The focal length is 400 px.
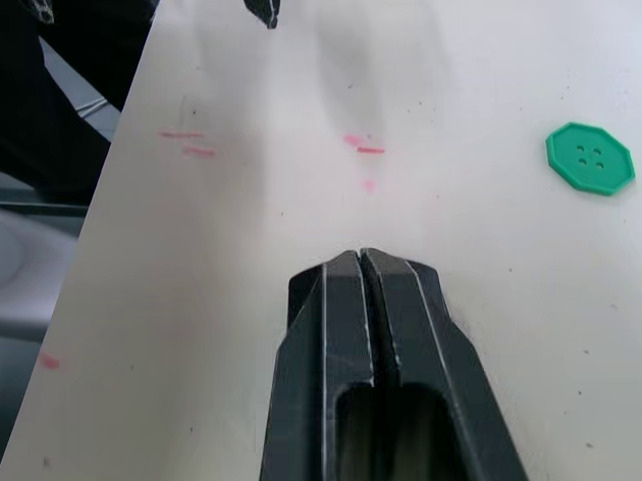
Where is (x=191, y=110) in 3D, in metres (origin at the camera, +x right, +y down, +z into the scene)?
(-0.073, -0.073, 0.219)

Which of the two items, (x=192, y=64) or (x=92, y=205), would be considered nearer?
(x=92, y=205)

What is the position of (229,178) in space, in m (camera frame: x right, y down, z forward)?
(-0.046, -0.031, 0.197)

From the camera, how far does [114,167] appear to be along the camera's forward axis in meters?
0.200

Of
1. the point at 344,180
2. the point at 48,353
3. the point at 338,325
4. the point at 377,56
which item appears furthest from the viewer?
the point at 377,56

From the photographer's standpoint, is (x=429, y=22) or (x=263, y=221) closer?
(x=263, y=221)

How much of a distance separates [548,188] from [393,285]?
0.571 ft

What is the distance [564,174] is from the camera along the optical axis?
204mm

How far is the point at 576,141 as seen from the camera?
21.5 cm

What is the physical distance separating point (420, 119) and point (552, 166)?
75mm

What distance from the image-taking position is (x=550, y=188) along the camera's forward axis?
203 millimetres

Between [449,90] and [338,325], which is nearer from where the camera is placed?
[338,325]

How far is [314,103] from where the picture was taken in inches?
8.78

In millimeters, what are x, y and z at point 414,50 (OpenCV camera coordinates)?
(59, -121, 249)

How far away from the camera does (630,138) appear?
222mm

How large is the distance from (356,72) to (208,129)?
0.312ft

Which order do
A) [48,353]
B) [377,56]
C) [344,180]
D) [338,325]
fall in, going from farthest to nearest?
[377,56] → [344,180] → [48,353] → [338,325]

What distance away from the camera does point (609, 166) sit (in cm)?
20.8

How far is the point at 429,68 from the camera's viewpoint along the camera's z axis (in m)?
0.241

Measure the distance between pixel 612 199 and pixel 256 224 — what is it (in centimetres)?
18.4

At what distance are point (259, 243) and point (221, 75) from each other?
11.6 cm

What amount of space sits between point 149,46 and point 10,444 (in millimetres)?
221

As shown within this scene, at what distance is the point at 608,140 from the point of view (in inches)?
8.46
